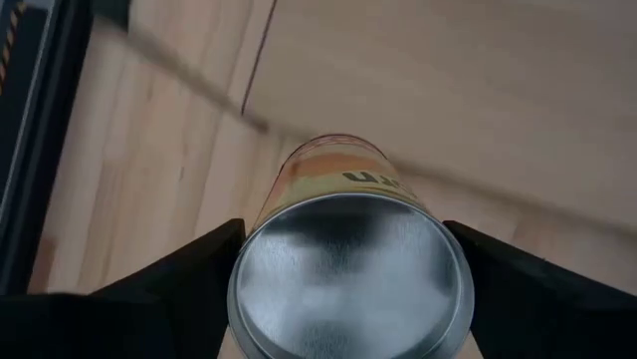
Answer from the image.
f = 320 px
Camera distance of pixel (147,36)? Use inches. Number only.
10.9
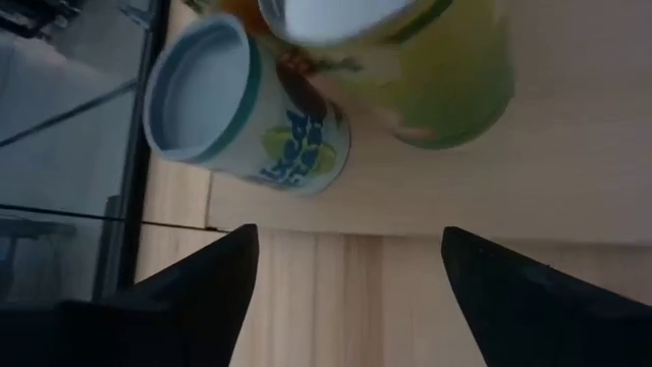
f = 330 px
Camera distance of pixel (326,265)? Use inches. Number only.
9.4
